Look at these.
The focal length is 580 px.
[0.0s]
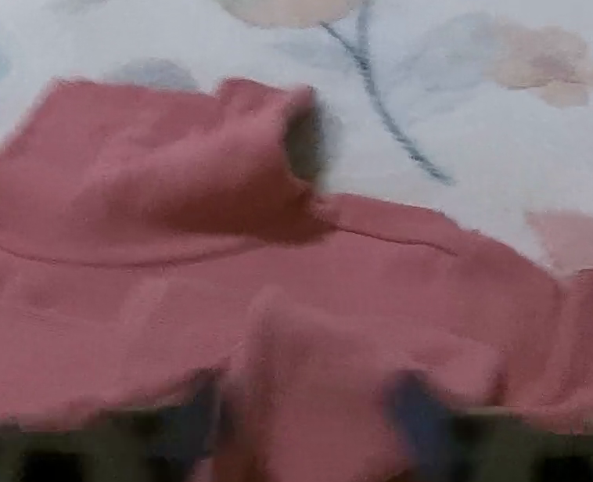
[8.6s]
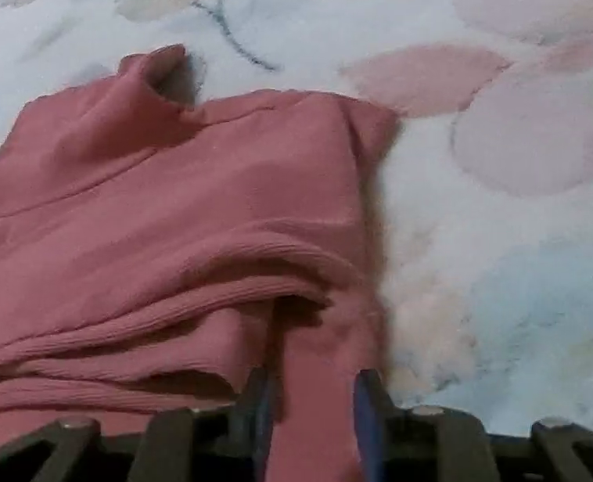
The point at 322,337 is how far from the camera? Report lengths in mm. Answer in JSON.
{"value_mm": 198}

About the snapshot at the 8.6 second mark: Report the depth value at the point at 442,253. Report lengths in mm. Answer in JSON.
{"value_mm": 224}

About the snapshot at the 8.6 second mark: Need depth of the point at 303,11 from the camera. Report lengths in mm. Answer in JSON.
{"value_mm": 353}

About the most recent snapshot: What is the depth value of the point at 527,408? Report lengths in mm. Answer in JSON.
{"value_mm": 173}

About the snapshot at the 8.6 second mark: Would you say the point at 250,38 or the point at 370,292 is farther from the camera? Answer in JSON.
{"value": "point at 250,38"}

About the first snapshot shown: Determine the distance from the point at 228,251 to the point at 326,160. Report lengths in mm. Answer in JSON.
{"value_mm": 64}

